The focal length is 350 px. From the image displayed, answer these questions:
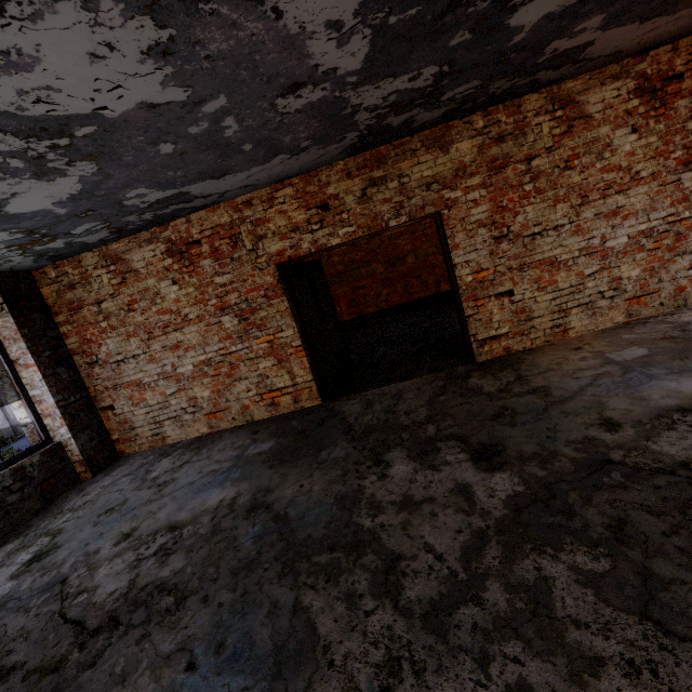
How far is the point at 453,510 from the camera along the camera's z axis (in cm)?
243

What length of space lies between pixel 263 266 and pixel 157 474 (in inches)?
125

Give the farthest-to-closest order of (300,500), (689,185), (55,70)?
(689,185) > (300,500) > (55,70)

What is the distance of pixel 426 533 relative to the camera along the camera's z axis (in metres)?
2.31

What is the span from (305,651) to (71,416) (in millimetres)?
5219

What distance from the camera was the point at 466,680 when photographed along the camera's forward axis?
1479mm

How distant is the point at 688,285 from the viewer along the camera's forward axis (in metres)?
4.66

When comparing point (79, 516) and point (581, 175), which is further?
point (581, 175)

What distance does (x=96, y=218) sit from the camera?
3.97 meters

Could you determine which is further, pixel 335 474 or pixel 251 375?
pixel 251 375

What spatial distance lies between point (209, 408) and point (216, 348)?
3.29 feet

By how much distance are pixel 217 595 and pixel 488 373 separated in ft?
12.3

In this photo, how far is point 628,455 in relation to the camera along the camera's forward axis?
95.7 inches

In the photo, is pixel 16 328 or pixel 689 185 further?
pixel 16 328

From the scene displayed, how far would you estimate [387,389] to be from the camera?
5094 millimetres

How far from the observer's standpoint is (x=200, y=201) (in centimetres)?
448

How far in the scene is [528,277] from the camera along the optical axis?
15.7 ft

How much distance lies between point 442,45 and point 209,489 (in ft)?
15.2

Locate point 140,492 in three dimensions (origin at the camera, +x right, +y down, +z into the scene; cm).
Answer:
(-253, 180, 426)

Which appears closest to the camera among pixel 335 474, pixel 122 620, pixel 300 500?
pixel 122 620

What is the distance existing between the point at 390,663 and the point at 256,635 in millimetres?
811

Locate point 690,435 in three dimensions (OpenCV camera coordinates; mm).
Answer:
(2432, 630, 2443)

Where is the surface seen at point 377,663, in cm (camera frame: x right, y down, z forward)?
(15, 151, 165)
